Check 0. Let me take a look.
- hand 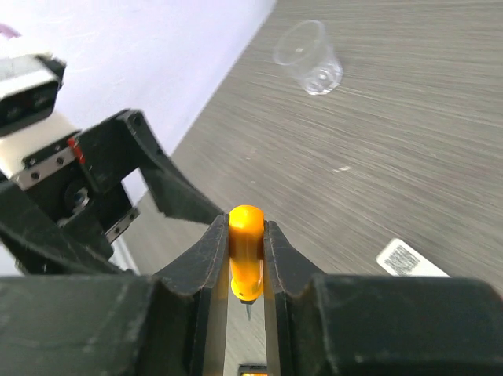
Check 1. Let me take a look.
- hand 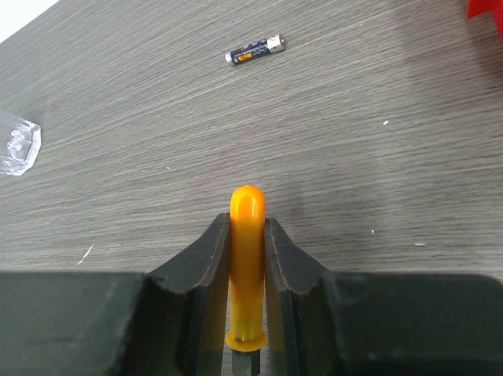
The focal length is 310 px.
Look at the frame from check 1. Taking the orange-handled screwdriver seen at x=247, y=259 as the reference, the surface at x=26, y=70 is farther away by 10.7 in.
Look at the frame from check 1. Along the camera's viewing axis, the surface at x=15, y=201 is 13.5 in out.
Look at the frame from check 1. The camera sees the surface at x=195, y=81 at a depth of 9.4 in.
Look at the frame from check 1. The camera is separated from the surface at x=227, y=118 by 8.5 in.
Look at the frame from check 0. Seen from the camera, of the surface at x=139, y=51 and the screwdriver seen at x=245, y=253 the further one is the surface at x=139, y=51.
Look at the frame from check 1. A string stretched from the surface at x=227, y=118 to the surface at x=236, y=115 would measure 0.3 in.
